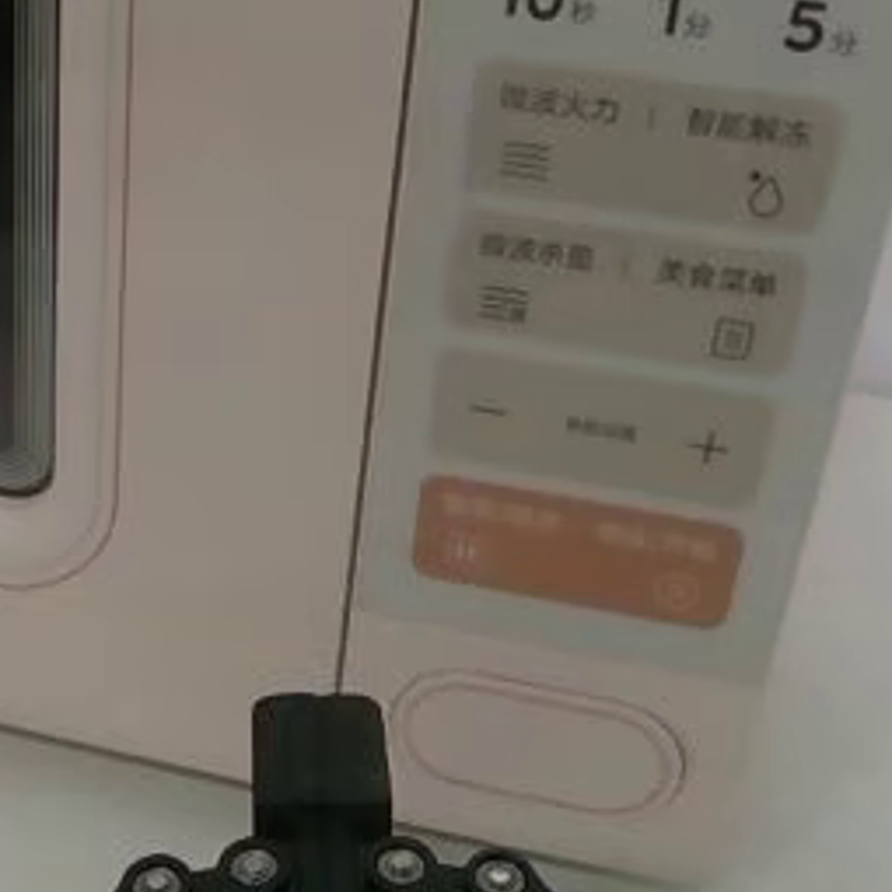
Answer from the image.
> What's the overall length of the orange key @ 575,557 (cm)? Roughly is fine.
6cm
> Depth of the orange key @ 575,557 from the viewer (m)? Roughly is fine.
0.26m
